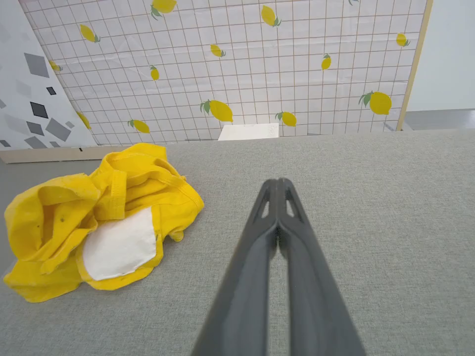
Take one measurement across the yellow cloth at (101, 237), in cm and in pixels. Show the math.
Real size ~ 10.7 cm
Edge pixels: (74, 174), (123, 286)
Size in pixels = sqrt((123 - 74)**2 + (286 - 174)**2) = 122 px
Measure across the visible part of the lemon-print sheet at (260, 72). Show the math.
Real size ~ 122.6 cm
Edge pixels: (55, 72), (409, 72)
Size in pixels = 409 - 55 = 354 px
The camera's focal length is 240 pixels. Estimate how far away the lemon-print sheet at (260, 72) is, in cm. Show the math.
Distance = focal length * real size / size in pixels = 240 * 122.6 / 354 = 83.1 cm
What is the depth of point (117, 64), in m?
0.802
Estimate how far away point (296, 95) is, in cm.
85.1
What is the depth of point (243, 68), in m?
0.801
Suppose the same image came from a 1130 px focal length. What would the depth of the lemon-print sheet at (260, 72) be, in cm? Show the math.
Distance = focal length * real size / size in pixels = 1130 * 122.6 / 354 = 391.4 cm
